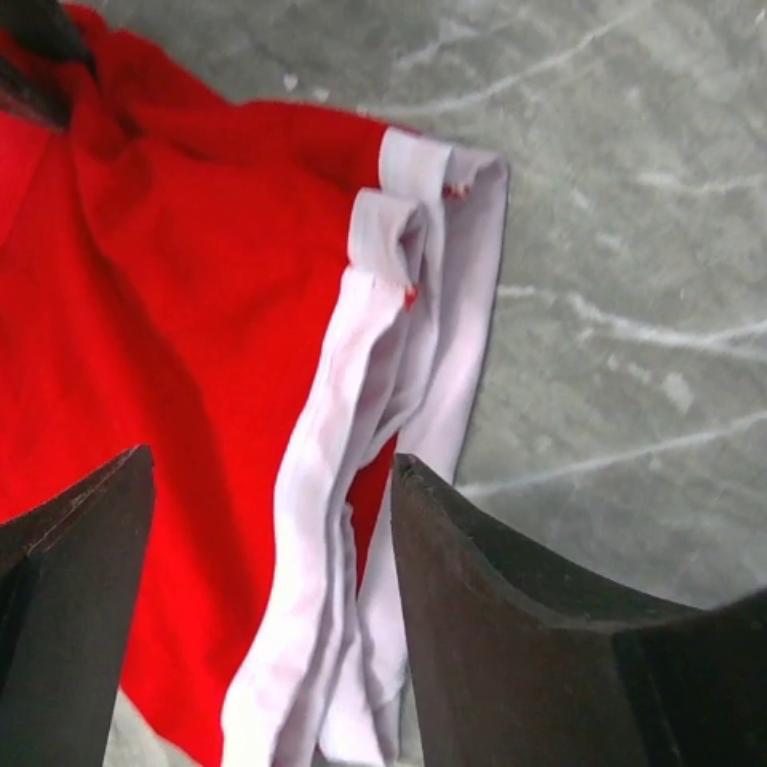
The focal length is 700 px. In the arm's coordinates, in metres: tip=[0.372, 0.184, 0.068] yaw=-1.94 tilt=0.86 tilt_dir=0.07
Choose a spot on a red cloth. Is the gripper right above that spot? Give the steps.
Red cloth: pixel (170, 294)
Where the gripper would land: (336, 436)
Gap right in the image ≈ -0.061 m
Gap up in the image ≈ 0.038 m
Image right, in the arm's axes = (cos(yaw), sin(yaw)) = (cos(-1.94), sin(-1.94)) = (-0.361, -0.933)
Image up, in the arm's axes = (-sin(yaw), cos(yaw)) = (0.933, -0.361)
Move = gap right × image right + gap up × image up = -0.061 × (-0.361, -0.933) + 0.038 × (0.933, -0.361) = (0.057, 0.043) m
New position = tip + move = (0.372, 0.184) + (0.057, 0.043) = (0.429, 0.227) m
Length of the move = √(0.057² + 0.043²) = 0.071 m
Lined up (within 0.02 m)? 0.071 ≥ 0.02, so no
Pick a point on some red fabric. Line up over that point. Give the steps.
Red fabric: pixel (95, 323)
Where the gripper would land: (336, 436)
Gap right in the image ≈ -0.086 m
Gap up in the image ≈ 0.029 m
Image right, in the arm's axes = (cos(yaw), sin(yaw)) = (cos(-1.94), sin(-1.94)) = (-0.361, -0.933)
Image up, in the arm's axes = (-sin(yaw), cos(yaw)) = (0.933, -0.361)
Move = gap right × image right + gap up × image up = -0.086 × (-0.361, -0.933) + 0.029 × (0.933, -0.361) = (0.058, 0.070) m
New position = tip + move = (0.372, 0.184) + (0.058, 0.070) = (0.430, 0.254) m
Length of the move = √(0.058² + 0.070²) = 0.091 m
Lined up before the move (within 0.02 m)? 0.091 ≥ 0.02, so no
